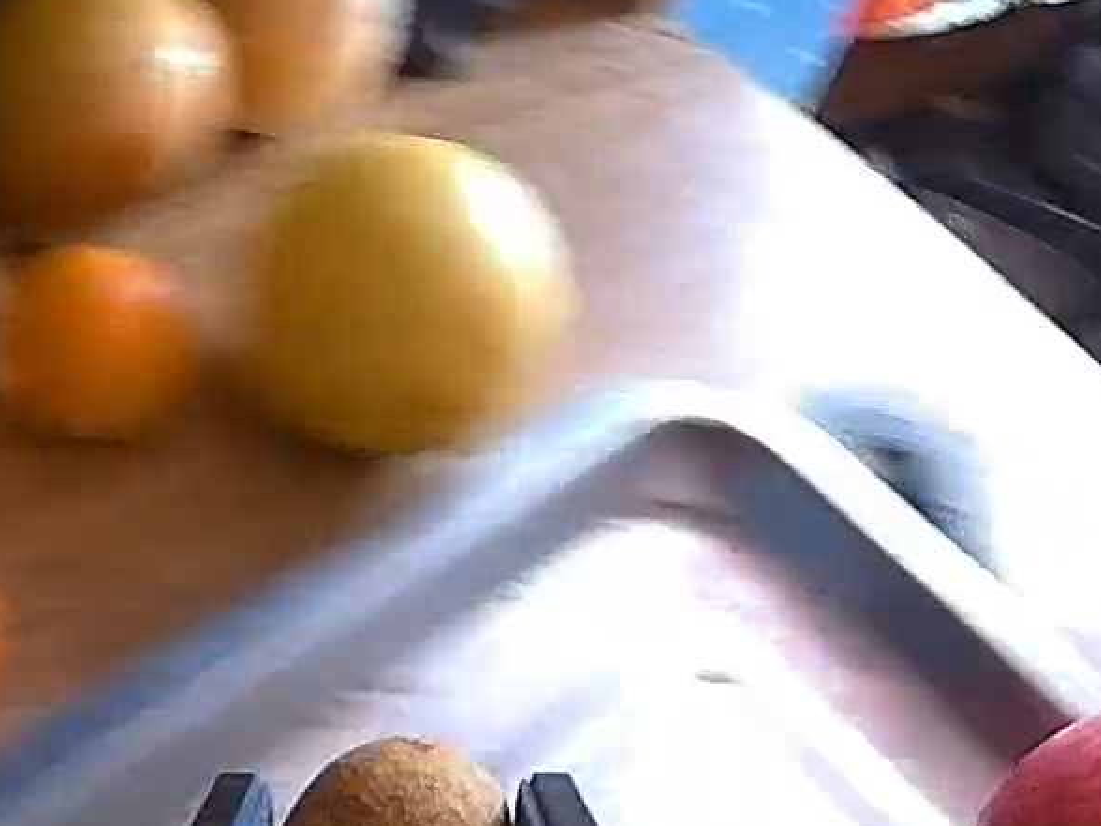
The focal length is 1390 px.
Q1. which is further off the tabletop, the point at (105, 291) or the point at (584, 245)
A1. The point at (105, 291)

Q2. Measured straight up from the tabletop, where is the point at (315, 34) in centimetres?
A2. 3.6 cm

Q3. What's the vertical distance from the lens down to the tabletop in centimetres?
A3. 18.7 cm

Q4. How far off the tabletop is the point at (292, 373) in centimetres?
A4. 2.0 cm

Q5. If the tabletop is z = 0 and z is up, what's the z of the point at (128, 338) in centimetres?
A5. 2.3 cm

